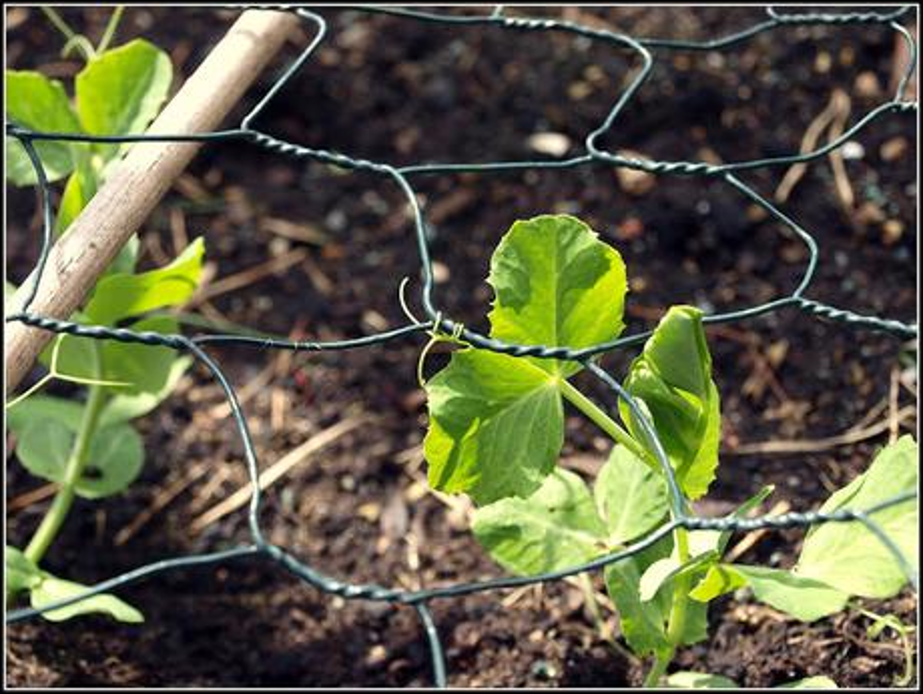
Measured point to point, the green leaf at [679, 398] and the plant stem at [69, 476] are 4 in apart.
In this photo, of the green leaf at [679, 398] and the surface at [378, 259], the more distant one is the surface at [378, 259].
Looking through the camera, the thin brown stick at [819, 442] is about 13 in away.
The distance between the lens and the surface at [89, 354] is 12 in.
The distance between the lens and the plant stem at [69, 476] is 12 in.
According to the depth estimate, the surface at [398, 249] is 15 in from the camera.
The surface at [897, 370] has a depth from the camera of 13 in.
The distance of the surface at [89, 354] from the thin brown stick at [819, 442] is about 5 in.
